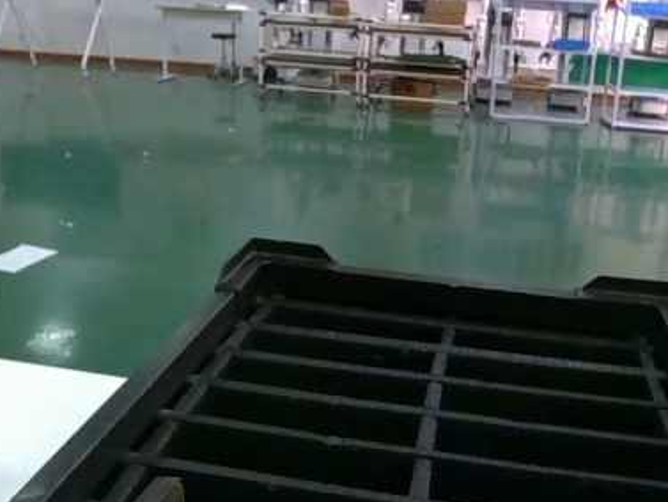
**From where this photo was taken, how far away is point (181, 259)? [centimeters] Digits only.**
286.2

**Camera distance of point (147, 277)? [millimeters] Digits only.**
2715

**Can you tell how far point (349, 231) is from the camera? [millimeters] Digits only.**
3142

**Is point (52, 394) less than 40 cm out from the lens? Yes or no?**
no

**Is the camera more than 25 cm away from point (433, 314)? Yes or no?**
yes

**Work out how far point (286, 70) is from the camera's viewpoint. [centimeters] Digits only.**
610.0

